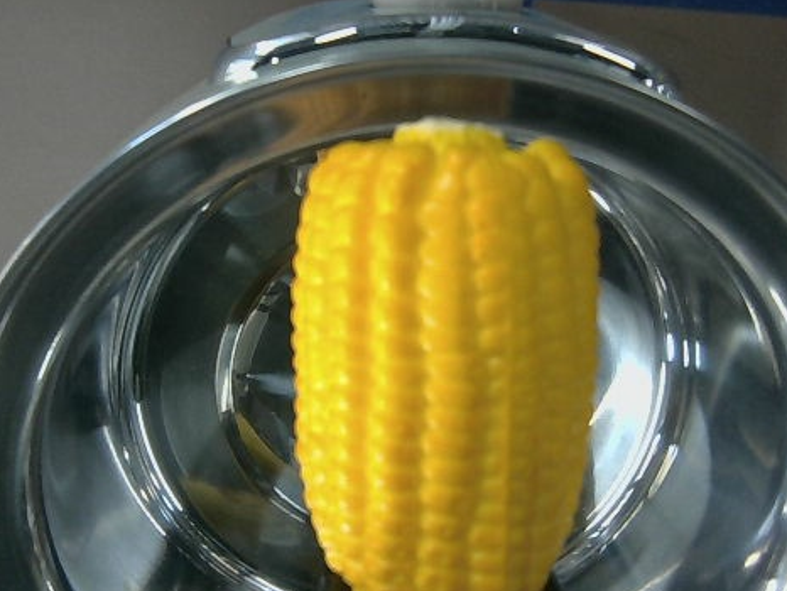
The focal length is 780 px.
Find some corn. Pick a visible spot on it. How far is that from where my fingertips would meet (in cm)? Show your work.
Where the fingertips would meet: at (431, 587), depth ≈ 16.0 cm
Corn: at (446, 254), depth ≈ 11.6 cm
Ahead = object depth − fingertip depth = 11.6 − 16.0 = -4.4 cm
Right of the fingertips ≈ -0.1 cm
Down from the fingertips ≈ -6.6 cm
Total distance = √(ahead² + right² + down²) = √((-4.4)² + (-0.1)² + (-6.6)²) = 7.9 cm
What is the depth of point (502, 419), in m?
0.119
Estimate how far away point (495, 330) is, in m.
0.117
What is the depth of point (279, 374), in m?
0.288
